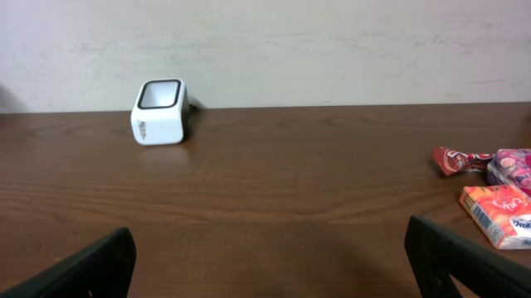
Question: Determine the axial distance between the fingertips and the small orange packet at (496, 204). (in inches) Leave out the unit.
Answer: 6.7

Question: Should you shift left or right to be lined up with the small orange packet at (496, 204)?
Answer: right

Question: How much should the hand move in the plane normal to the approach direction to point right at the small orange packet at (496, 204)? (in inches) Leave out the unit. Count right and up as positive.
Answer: 10.0, -4.2

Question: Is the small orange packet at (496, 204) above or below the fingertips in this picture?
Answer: above

